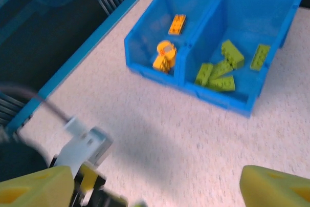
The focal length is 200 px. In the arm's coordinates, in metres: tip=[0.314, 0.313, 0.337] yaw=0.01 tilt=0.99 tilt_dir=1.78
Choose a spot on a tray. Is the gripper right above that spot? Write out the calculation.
Tray: at (214, 96)
Where the gripper would land: (209, 200)
Gap right in the image: about 0.039 m
Gap up in the image: about 0.182 m
Image right, in the arm's axes = (cos(yaw), sin(yaw)) = (cos(0.01), sin(0.01)) = (1.000, 0.010)
Image up, in the arm's axes = (-sin(yaw), cos(yaw)) = (-0.010, 1.000)
Move = gap right * image right + gap up * image up = 0.039 * (1.000, 0.010) + 0.182 * (-0.010, 1.000) = (0.037, 0.182) m
Target = tip + move = (0.314, 0.313) + (0.037, 0.182) = (0.351, 0.495) m
Length of the move = sqrt(0.037^2 + 0.182^2) = 0.186 m
Lined up (within 0.02 m)? 0.186 >= 0.02, so no
